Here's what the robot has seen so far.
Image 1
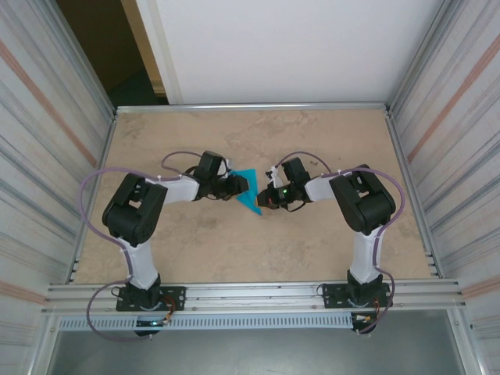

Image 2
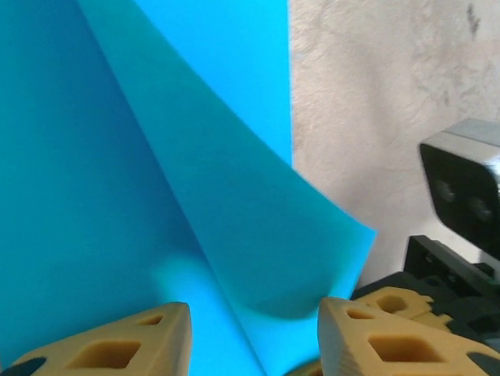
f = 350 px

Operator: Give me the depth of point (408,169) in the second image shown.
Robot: Somewhere near 21 centimeters.
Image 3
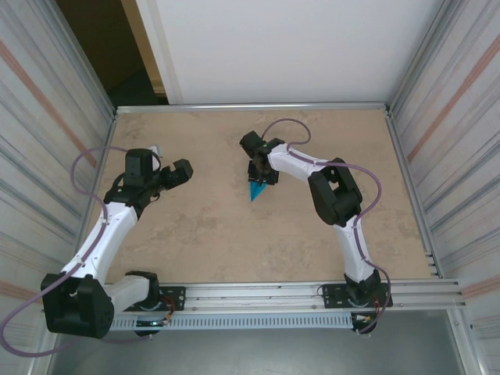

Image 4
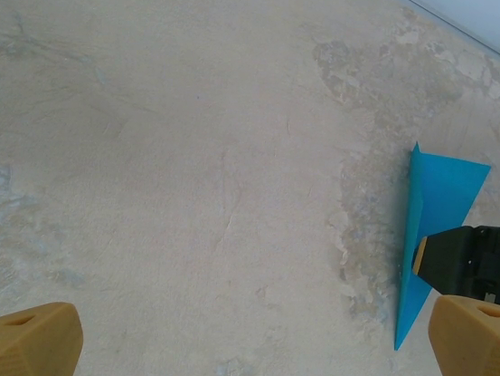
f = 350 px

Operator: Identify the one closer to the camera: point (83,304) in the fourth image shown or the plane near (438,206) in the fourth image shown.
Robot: Point (83,304) in the fourth image shown, by the look of it.
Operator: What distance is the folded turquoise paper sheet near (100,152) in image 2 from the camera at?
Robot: About 8 centimeters.
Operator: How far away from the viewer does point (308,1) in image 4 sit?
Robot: The depth is 39 centimeters.
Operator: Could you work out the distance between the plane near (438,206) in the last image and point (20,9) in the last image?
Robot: roughly 41 centimeters
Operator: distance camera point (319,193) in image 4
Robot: 33 centimeters.
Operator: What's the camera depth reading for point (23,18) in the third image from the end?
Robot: The camera is 7 centimeters from point (23,18) in the third image from the end.
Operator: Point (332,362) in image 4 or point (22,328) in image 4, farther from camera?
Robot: Point (332,362) in image 4 is the farther one.
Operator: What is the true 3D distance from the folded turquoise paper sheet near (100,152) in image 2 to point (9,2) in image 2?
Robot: It comes to 3 centimeters.
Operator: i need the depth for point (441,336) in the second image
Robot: Somewhere near 7 centimeters.
